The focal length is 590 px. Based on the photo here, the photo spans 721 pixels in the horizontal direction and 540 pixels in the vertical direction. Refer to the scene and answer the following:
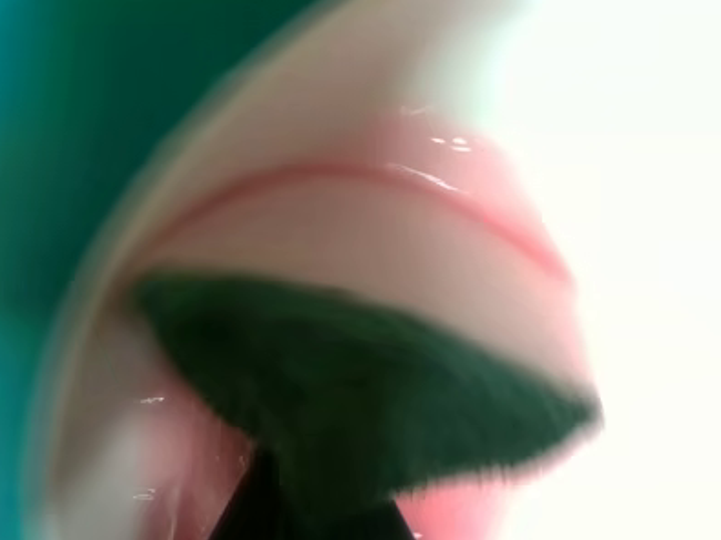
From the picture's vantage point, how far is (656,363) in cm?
9.3

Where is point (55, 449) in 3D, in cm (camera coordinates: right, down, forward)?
(-5.2, 3.1, 9.7)

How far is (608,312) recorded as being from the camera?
89mm

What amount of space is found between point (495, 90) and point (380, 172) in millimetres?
18

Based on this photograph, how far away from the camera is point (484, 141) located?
0.256 feet

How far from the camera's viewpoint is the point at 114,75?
2.98 inches

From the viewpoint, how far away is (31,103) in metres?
0.077

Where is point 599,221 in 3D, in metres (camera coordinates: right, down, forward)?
(0.032, -0.007, 0.083)

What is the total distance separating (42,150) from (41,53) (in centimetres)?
1.3

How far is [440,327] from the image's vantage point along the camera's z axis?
8.6cm

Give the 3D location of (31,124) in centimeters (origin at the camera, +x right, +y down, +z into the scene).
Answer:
(-4.5, -2.0, 7.8)

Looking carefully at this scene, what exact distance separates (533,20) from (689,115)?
0.078 feet

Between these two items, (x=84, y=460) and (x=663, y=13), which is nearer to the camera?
(x=663, y=13)

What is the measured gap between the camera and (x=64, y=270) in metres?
0.086

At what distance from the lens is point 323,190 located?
0.080 metres

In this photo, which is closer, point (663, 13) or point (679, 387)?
point (663, 13)

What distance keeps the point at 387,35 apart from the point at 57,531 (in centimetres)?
10.1

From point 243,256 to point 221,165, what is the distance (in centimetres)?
1.3

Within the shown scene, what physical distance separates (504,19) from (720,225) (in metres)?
0.041

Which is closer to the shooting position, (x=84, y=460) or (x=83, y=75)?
(x=83, y=75)

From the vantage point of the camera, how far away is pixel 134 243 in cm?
8.4
